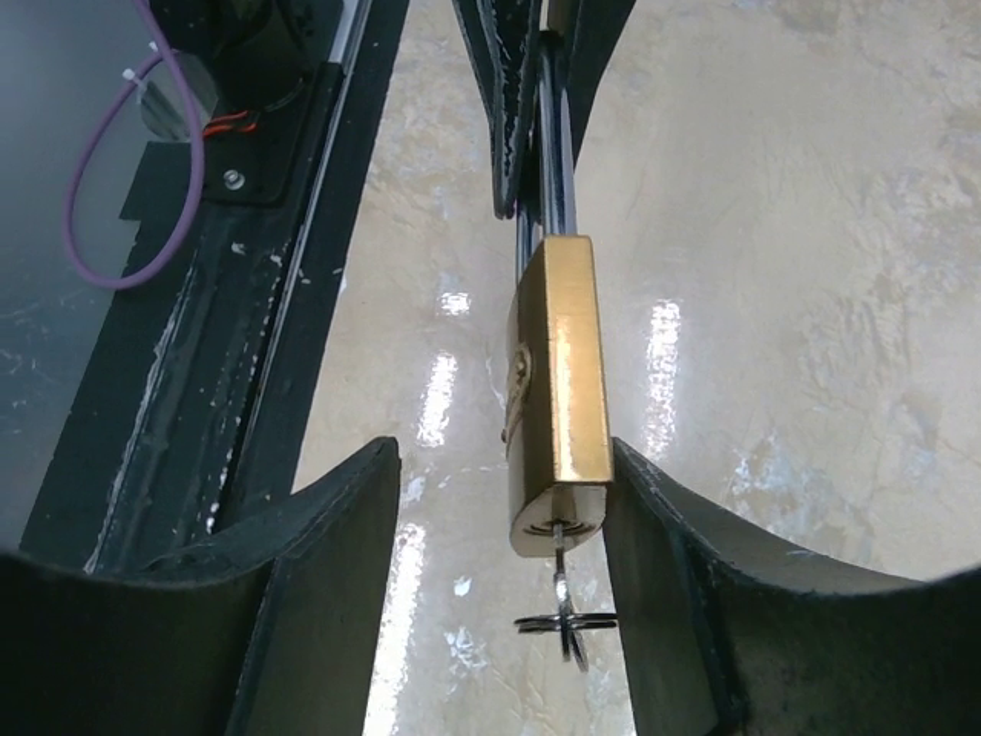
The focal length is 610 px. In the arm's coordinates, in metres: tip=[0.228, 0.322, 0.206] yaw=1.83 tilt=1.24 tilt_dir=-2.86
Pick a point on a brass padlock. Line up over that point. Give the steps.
Brass padlock: pixel (557, 430)
Going straight down, the gripper lands at: (526, 535)
Offset right in the image ≈ 0.015 m
Offset up in the image ≈ -0.011 m (measured in the arm's xy plane; from this camera angle, the point appears above the landing spot)
Image right, in the arm's axes = (cos(yaw), sin(yaw)) = (cos(1.83), sin(1.83)) = (-0.256, 0.967)
Image up, in the arm's axes = (-sin(yaw), cos(yaw)) = (-0.967, -0.256)
Move = offset right · image right + offset up · image up = 0.015 · (-0.256, 0.967) + (-0.011) · (-0.967, -0.256) = (0.007, 0.017) m
New position = tip + move = (0.228, 0.322) + (0.007, 0.017) = (0.235, 0.339) m
Length of the move = √(0.007² + 0.017²) = 0.018 m
Lined up to begin with (within 0.02 m)? 0.018 < 0.02, so yes
